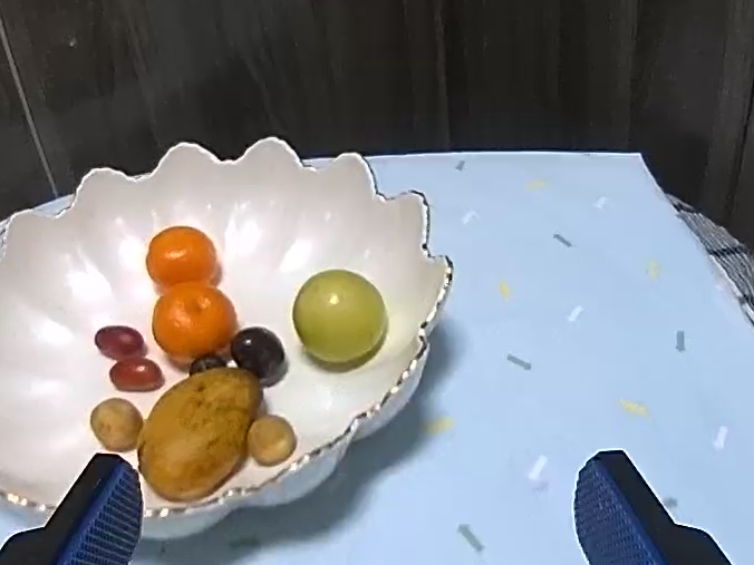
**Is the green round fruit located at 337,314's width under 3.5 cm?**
No

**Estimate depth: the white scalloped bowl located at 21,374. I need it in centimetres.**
About 36.3 cm

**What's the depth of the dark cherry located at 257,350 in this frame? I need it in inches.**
About 13.9 in

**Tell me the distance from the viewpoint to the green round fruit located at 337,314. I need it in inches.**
About 13.6 in

